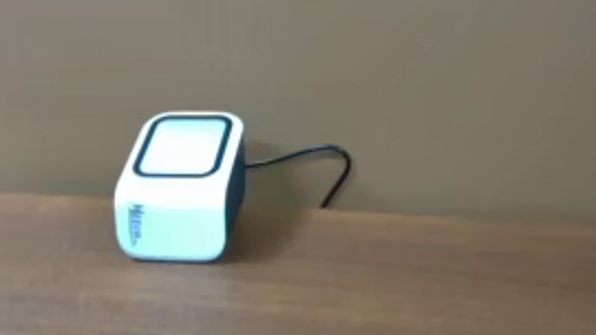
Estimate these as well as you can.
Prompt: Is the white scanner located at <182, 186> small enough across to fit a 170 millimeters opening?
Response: yes

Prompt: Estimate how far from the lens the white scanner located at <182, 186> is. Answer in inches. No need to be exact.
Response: 22 inches

